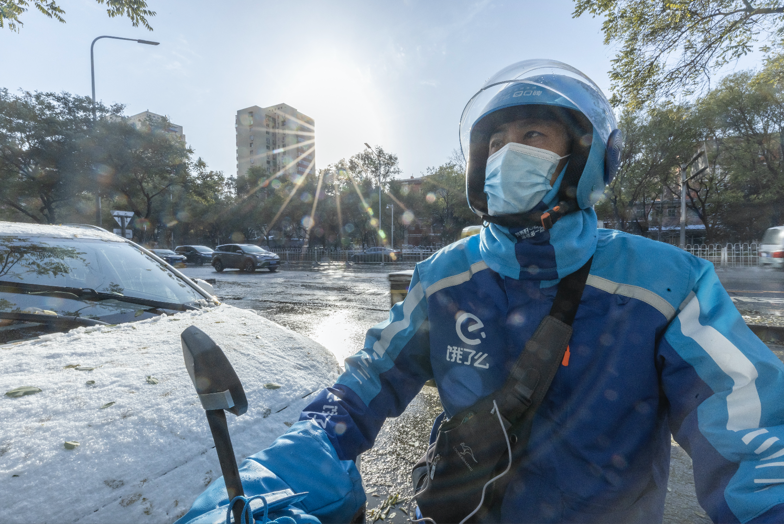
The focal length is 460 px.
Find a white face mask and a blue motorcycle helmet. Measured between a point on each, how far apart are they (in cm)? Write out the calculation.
White face mask: at (518, 178), depth ≈ 82.5 cm
Blue motorcycle helmet: at (543, 102), depth ≈ 84.7 cm
Difference across the image ≈ 15.3 cm
Depth difference = 84.7 - 82.5 = 2.2 cm
Straight-line distance = sqrt(difference across the image^2 + depth difference^2) = sqrt(15.3^2 + 2.2^2) = 15.5 cm
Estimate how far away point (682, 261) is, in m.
0.743
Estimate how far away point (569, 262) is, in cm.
75.9
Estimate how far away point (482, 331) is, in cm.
77.2
